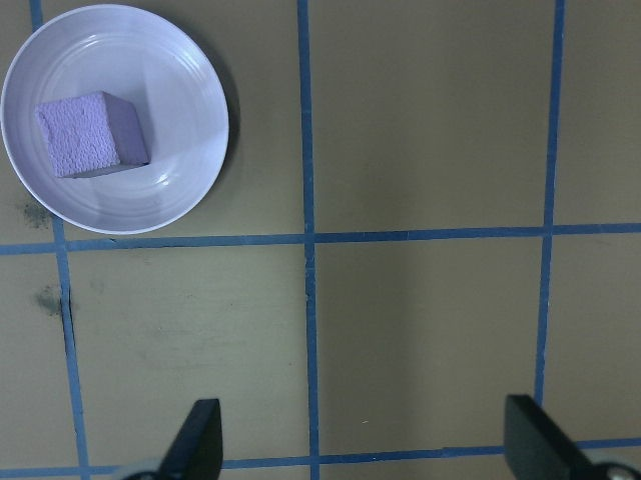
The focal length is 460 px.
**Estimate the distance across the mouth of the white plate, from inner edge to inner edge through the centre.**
about 19.0 centimeters

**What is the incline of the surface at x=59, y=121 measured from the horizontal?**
about 3 degrees

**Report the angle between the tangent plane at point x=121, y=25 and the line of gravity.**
about 50 degrees

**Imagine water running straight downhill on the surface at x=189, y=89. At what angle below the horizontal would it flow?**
about 12 degrees

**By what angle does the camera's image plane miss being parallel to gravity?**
about 81 degrees

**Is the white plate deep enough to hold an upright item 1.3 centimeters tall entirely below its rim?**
yes

